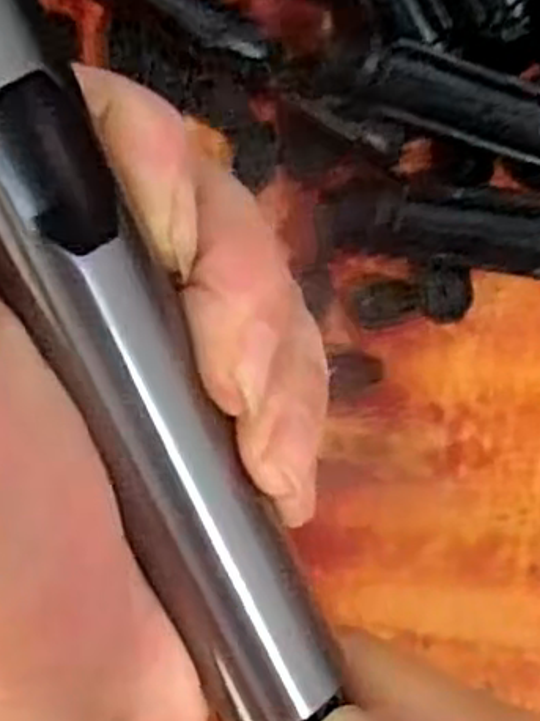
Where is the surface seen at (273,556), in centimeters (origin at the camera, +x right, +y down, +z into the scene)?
(0.1, 3.3, 16.7)

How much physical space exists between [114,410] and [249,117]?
20.8cm

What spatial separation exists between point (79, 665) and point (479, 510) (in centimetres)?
20.8

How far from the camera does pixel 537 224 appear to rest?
0.315 metres

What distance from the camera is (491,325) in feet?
1.094

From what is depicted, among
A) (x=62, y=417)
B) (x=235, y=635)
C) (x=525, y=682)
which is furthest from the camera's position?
(x=525, y=682)

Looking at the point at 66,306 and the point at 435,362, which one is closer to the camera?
the point at 66,306

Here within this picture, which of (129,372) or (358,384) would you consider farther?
(358,384)

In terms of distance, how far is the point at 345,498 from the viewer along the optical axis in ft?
1.076

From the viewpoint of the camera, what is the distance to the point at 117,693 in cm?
14.4

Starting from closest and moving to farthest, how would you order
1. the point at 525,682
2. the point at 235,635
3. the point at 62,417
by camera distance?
the point at 62,417
the point at 235,635
the point at 525,682

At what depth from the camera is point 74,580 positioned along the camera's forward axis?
137mm

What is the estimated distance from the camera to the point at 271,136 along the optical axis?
342 mm

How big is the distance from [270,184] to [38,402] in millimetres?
219

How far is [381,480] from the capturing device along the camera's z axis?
32.8 cm

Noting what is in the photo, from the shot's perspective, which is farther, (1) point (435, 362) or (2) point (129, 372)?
(1) point (435, 362)

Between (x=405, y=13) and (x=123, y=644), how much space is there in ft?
0.799

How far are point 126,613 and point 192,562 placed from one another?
1.8cm

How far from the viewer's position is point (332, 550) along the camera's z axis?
0.325 meters

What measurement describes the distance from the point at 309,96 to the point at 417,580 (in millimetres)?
157

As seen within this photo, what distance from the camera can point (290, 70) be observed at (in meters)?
0.335

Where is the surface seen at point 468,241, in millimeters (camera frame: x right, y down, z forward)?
(59, -34, 316)

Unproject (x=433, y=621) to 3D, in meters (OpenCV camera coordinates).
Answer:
(0.053, 0.085, 0.318)
